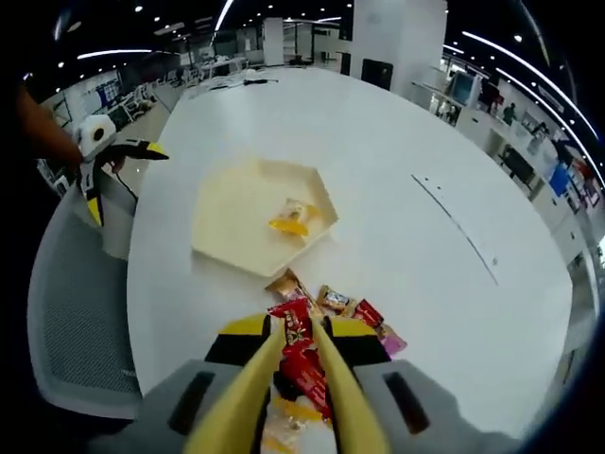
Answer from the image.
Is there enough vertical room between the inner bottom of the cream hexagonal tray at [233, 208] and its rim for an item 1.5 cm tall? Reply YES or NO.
YES
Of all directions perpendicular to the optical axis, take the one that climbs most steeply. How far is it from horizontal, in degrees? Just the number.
37
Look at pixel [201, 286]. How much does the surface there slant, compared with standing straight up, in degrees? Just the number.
90
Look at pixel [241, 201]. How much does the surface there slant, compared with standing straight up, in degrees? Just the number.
89
